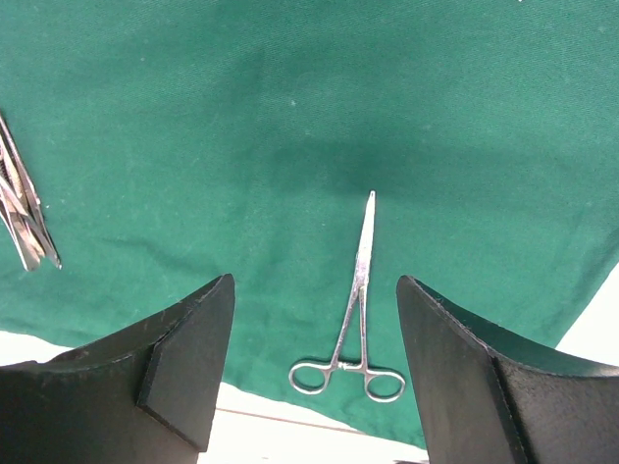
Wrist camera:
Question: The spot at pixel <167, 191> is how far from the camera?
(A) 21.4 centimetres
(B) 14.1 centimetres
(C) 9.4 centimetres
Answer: (A) 21.4 centimetres

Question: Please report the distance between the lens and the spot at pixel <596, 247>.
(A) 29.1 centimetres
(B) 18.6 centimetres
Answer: (B) 18.6 centimetres

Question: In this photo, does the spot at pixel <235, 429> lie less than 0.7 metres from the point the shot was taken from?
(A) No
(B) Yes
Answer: (B) Yes

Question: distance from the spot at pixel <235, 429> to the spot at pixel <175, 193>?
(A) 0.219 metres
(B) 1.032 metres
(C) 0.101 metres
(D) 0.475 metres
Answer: (A) 0.219 metres

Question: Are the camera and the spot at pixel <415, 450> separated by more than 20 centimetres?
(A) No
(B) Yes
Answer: (B) Yes

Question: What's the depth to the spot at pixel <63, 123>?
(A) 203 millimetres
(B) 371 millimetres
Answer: (A) 203 millimetres

